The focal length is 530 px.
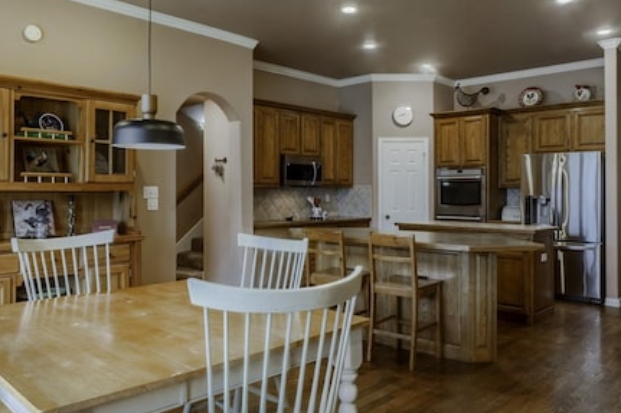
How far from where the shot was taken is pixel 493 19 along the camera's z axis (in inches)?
188

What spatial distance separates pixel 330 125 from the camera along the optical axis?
6.96m

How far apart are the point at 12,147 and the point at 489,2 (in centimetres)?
377

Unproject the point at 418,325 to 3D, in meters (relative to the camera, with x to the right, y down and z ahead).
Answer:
(0.79, 0.87, 3.93)

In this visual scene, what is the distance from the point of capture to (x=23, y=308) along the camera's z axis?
215 cm

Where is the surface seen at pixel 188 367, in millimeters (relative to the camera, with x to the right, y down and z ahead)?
(-351, 460, 1519)

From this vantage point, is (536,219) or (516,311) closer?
(516,311)

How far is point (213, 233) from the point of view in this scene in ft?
18.9

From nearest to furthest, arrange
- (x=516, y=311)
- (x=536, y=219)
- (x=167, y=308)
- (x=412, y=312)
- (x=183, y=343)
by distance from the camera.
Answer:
(x=183, y=343) < (x=167, y=308) < (x=412, y=312) < (x=516, y=311) < (x=536, y=219)

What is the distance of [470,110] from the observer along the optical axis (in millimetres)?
6841

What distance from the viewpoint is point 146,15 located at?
4.37 meters

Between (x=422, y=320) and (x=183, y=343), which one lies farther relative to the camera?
(x=422, y=320)

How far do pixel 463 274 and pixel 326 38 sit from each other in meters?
2.76

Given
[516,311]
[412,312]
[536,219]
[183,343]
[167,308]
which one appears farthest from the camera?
[536,219]

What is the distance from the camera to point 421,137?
23.3 ft

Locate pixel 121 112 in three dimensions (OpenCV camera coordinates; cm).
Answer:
(-142, -71, 391)

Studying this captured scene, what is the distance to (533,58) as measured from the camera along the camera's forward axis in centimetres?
622

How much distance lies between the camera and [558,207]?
19.8ft

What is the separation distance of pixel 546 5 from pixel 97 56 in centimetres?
371

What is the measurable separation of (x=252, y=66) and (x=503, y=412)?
4.36 m

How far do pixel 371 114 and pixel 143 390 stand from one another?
6.12 meters

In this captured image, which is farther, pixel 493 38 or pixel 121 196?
pixel 493 38

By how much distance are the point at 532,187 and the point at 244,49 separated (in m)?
3.68
